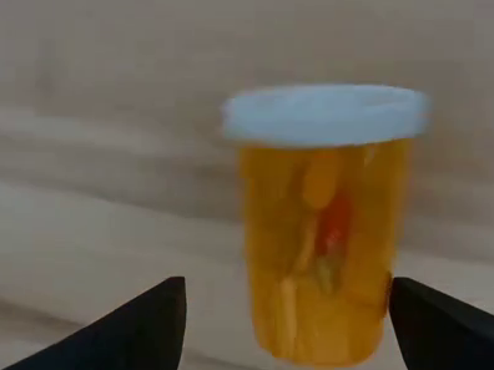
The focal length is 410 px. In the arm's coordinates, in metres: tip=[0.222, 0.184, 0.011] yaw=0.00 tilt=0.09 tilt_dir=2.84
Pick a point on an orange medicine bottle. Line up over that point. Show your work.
Orange medicine bottle: pixel (323, 236)
Going straight down, the gripper lands at: (294, 290)
Gap right in the picture ≈ 0.007 m
Gap up in the picture ≈ 0.016 m
Picture right, in the arm's axes = (cos(yaw), sin(yaw)) = (cos(0.00), sin(0.00)) = (1.000, 0.000)
Picture up, in the arm's axes = (-sin(yaw), cos(yaw)) = (0.000, 1.000)
Move = gap right × picture right + gap up × picture up = 0.007 × (1.000, 0.000) + 0.016 × (0.000, 1.000) = (0.007, 0.016) m
Goal = tip + move = (0.222, 0.184) + (0.007, 0.016) = (0.229, 0.200) m
Distance to move = √(0.007² + 0.016²) = 0.017 m
Lined up before moving (within 0.02 m)? 0.017 < 0.02, so yes
